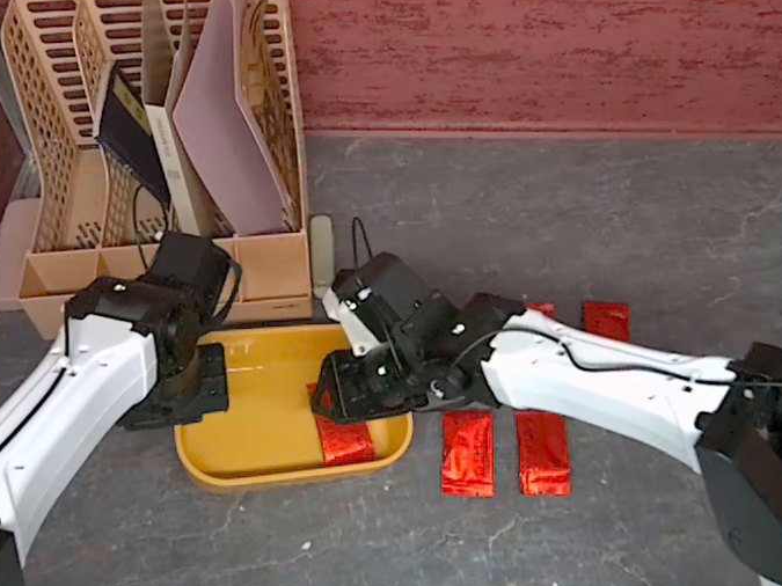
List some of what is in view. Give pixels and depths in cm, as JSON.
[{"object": "brown cardboard sheet", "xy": [154, 16], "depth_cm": 101.9}, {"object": "dark blue booklet", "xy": [122, 132], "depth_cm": 99.9}]
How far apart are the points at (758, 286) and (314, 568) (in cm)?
64.9
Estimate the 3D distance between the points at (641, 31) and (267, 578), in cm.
81.7
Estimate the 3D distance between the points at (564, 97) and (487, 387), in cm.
67.8
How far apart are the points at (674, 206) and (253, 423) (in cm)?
63.8
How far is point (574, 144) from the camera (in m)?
1.228
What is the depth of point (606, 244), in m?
1.120
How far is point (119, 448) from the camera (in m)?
0.925
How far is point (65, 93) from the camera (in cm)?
111.6
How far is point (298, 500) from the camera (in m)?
0.892
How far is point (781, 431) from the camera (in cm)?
56.5
